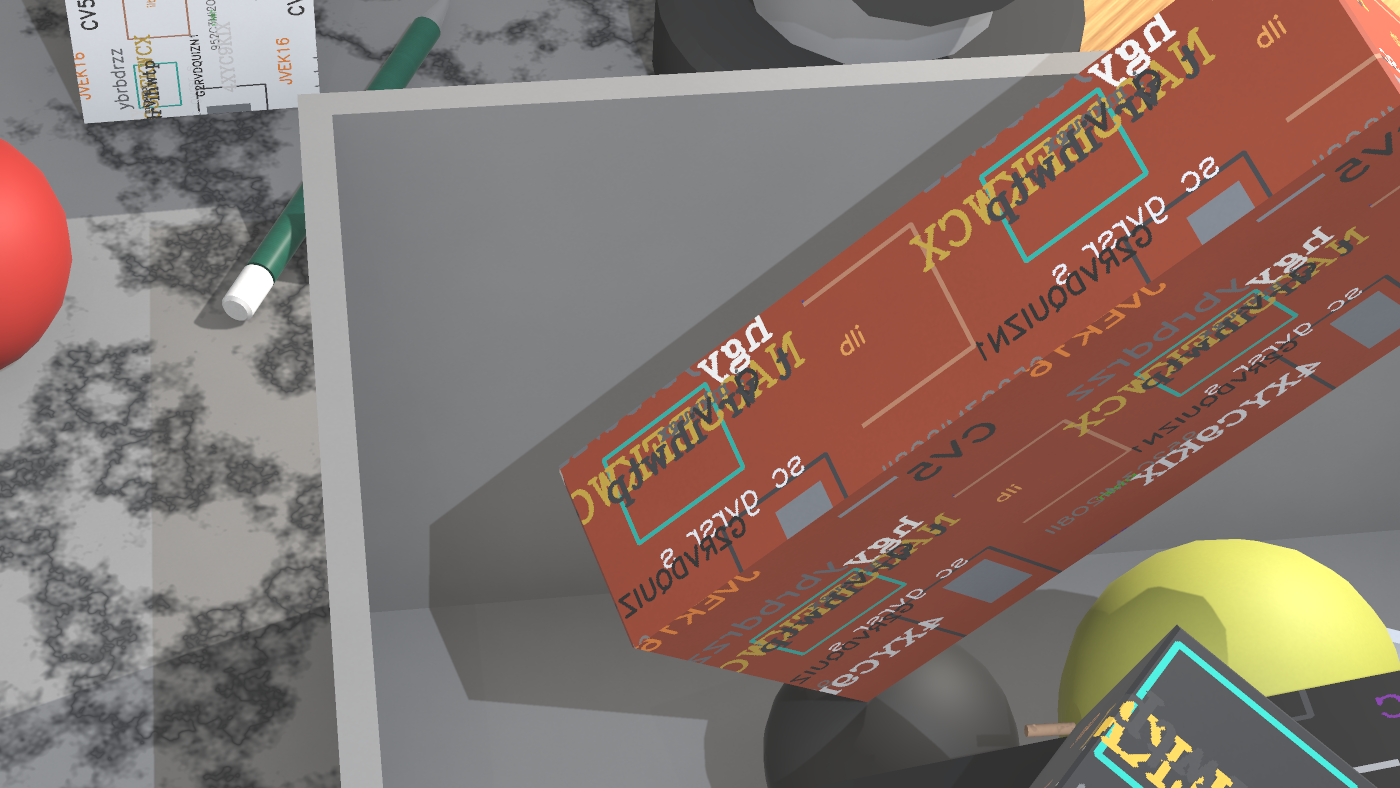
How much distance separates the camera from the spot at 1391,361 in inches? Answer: 25.7
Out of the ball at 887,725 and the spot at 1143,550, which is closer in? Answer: ball at 887,725
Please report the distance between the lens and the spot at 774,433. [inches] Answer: 19.5
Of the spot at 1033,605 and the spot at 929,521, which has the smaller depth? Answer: spot at 929,521
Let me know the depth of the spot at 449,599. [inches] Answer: 26.4
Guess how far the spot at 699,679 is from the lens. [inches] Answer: 26.0
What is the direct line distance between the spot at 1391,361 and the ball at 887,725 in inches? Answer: 6.8
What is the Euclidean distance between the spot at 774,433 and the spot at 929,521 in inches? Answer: 1.4
